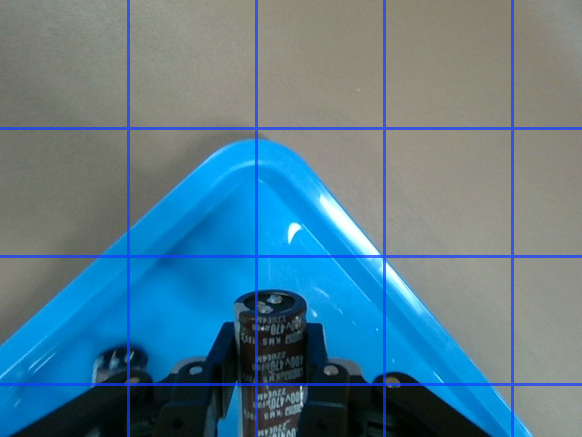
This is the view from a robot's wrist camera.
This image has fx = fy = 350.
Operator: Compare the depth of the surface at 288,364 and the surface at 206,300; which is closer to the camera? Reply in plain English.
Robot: The surface at 288,364 sits closer.
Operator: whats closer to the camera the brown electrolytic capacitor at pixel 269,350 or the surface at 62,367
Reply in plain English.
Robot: The brown electrolytic capacitor at pixel 269,350, it seems.
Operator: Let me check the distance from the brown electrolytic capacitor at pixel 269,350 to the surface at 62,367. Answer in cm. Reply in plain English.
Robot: I get 16.8 cm.
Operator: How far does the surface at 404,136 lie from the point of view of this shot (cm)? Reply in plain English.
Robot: Maybe 22.6 cm.
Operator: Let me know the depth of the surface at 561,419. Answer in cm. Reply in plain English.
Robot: 29.6 cm, roughly.
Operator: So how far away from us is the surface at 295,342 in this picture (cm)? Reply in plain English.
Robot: That's 13.7 cm.
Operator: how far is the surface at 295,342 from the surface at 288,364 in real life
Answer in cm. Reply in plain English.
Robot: Estimated: 0.9 cm.
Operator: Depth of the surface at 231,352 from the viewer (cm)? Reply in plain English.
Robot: Somewhere near 13.9 cm.
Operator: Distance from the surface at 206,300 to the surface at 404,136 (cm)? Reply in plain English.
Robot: The distance is about 16.6 cm.
